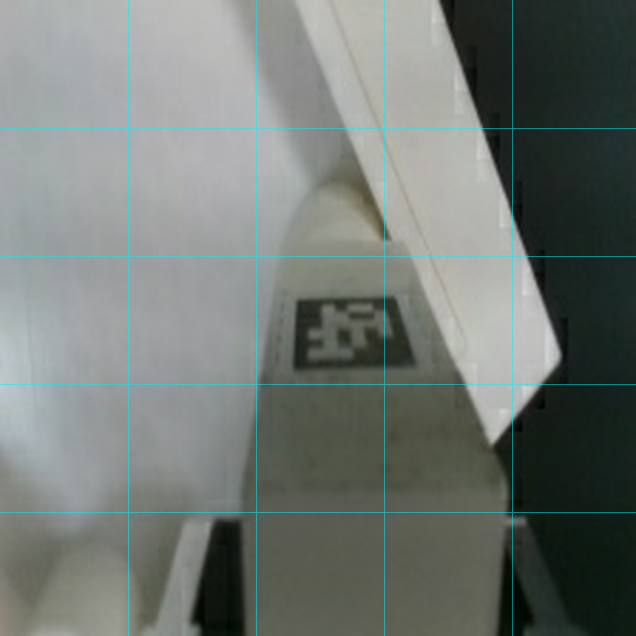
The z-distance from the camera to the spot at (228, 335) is 153 millimetres.
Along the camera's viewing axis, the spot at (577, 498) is 176 millimetres out.
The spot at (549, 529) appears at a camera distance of 178 millimetres.
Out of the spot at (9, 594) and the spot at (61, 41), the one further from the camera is the spot at (9, 594).
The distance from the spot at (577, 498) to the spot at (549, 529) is 13 millimetres.
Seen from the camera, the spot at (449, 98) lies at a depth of 115 millimetres.
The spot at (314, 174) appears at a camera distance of 143 millimetres.
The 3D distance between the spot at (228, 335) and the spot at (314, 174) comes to 43 millimetres.
